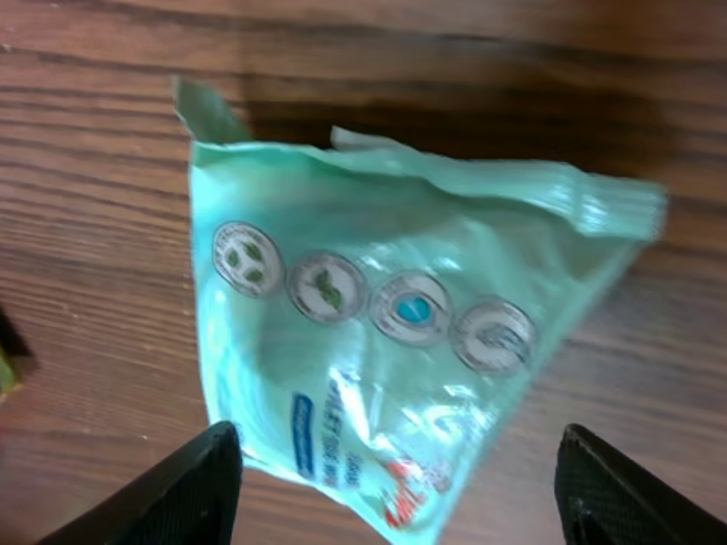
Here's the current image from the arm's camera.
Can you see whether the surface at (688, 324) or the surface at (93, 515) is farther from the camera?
the surface at (688, 324)

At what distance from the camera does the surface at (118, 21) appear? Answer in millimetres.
about 100 millimeters

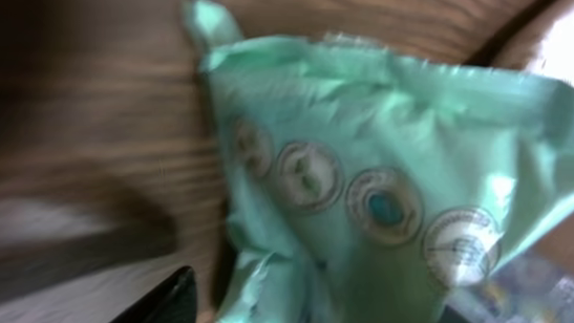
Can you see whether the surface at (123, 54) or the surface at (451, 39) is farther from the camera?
the surface at (451, 39)

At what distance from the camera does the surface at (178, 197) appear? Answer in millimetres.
about 96 millimeters

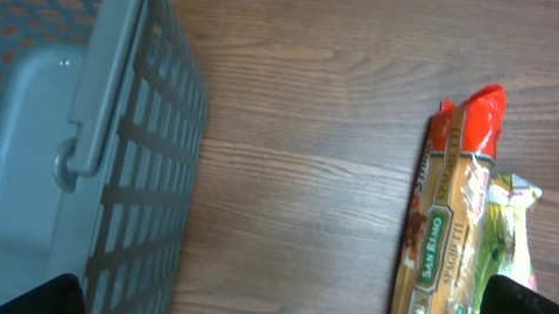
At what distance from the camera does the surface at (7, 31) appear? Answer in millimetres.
about 398 millimeters

